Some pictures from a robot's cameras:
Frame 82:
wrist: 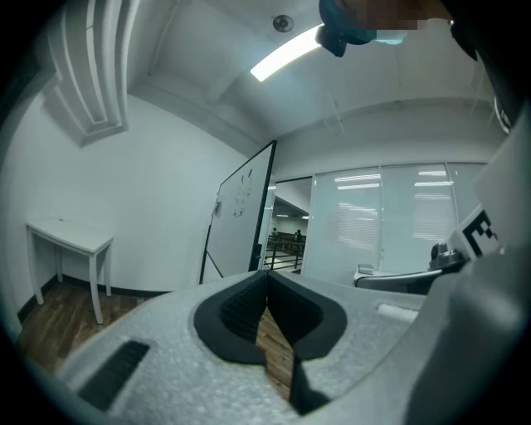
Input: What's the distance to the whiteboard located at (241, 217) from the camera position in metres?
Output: 0.74
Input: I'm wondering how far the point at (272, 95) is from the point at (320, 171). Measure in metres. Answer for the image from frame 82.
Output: 1.61
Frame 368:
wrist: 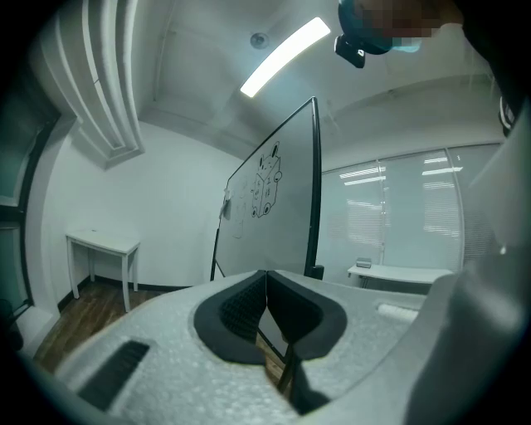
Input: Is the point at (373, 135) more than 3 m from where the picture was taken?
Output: No
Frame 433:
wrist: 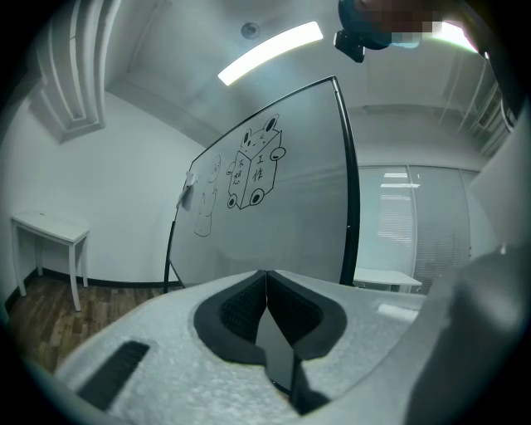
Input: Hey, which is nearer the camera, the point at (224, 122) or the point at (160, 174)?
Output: point at (160, 174)
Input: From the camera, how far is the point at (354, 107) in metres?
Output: 1.51
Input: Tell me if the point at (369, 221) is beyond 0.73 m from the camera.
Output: Yes
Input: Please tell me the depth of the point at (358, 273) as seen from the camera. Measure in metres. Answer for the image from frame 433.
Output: 1.37
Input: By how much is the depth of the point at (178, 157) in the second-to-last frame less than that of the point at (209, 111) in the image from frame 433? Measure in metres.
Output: 0.41
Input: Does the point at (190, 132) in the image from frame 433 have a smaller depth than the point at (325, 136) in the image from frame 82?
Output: Yes
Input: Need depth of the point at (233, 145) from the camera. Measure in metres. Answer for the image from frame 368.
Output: 2.38
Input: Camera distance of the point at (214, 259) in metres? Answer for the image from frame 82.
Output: 1.04
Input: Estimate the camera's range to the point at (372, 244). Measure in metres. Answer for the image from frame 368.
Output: 1.36
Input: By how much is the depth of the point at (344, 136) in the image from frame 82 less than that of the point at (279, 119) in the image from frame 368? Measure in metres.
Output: 0.33
